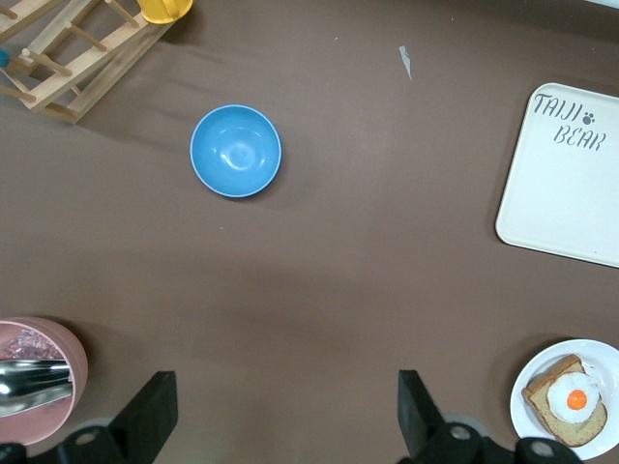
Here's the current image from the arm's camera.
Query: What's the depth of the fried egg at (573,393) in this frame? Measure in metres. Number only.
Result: 0.621
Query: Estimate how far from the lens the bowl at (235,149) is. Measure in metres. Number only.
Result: 0.586
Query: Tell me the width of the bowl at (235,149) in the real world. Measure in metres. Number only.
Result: 0.133
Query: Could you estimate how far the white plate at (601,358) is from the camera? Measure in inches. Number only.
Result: 24.8
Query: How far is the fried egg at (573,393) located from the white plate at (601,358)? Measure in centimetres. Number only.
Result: 7.9
